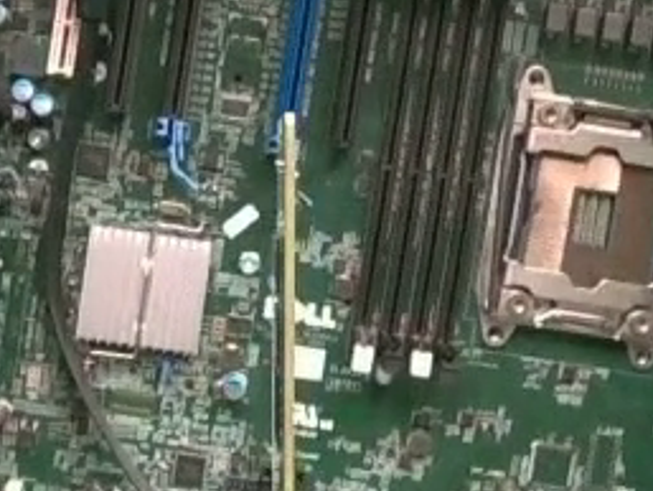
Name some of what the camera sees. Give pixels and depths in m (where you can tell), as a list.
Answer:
- motherboard [443, 461]: 0.375 m
- silver heatsink [141, 291]: 0.354 m
- empty CPU socket [598, 220]: 0.375 m
- ram [290, 354]

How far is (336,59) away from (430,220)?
0.067 m

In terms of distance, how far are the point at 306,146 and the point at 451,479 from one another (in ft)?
0.440

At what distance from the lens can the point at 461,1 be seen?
36.6cm

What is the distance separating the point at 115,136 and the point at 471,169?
129 millimetres

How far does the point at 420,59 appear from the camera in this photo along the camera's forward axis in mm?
366

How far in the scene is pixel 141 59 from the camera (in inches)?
14.06

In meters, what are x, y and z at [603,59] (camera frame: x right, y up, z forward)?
(0.100, 0.068, 0.375)

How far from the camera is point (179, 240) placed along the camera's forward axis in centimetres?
35.7

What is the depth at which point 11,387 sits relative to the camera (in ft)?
1.170

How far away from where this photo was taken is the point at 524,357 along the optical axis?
377mm

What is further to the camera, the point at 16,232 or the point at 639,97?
the point at 639,97

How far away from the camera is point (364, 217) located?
1.208ft

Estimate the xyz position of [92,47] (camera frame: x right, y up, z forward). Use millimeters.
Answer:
(-83, 70, 347)

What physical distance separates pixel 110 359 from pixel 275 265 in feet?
0.227

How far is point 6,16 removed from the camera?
34.4cm
